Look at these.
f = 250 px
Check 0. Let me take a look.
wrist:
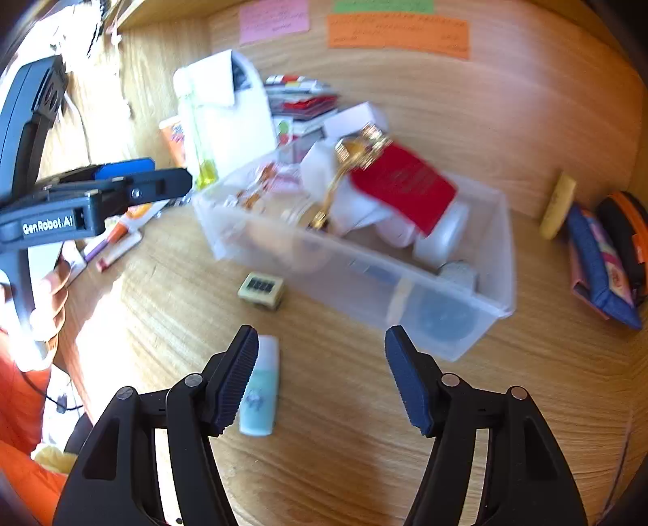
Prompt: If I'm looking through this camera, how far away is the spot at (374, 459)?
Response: Around 0.117 meters.

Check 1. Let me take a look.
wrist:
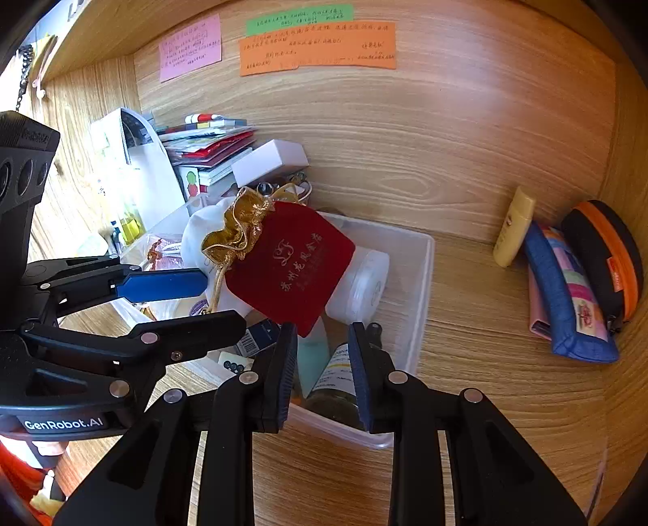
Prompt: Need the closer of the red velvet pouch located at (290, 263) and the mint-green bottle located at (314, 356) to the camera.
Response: The red velvet pouch.

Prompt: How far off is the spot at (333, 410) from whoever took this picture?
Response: Around 0.115 meters.

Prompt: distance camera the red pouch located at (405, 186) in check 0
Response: Around 0.152 meters.

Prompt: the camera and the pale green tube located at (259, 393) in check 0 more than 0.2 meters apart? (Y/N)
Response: N.

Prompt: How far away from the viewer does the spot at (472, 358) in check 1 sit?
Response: Around 0.179 meters.

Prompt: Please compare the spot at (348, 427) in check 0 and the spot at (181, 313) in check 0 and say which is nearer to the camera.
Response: The spot at (348, 427) in check 0.

